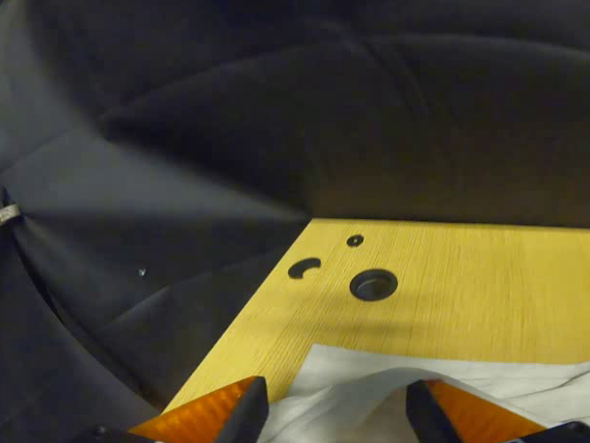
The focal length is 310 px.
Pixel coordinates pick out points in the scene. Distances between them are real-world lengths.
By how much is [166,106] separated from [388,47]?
0.28 metres

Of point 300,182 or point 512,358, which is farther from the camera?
point 300,182

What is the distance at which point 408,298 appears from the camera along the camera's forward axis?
302mm

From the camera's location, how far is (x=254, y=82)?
11.64 inches

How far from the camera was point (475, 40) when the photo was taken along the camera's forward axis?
6.98 inches

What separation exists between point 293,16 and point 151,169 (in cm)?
33.1

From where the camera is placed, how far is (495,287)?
0.890ft

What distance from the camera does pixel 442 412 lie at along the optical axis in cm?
8.9

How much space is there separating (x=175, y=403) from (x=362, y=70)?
0.41m

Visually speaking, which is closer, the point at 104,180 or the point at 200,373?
the point at 200,373

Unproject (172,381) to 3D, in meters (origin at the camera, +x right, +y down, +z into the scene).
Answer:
(-0.266, 0.362, 0.519)

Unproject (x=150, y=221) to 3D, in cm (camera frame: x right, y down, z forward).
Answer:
(-23.9, -0.4, 47.0)

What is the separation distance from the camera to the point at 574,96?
16.4cm

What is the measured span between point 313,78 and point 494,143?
0.19 meters

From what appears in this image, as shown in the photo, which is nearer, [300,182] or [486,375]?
[486,375]

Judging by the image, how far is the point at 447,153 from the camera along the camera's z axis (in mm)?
287

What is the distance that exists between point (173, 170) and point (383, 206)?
0.32 metres

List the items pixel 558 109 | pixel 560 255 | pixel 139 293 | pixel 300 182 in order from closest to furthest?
pixel 558 109, pixel 560 255, pixel 300 182, pixel 139 293

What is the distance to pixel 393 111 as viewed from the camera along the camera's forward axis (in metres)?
0.27

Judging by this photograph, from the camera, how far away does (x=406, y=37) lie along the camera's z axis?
0.20 m

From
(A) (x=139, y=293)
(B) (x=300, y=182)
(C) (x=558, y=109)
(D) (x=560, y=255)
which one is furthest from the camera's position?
(A) (x=139, y=293)

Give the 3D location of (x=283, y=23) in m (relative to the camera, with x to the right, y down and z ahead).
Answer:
(-0.017, -0.206, 0.229)

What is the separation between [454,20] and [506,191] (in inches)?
8.71
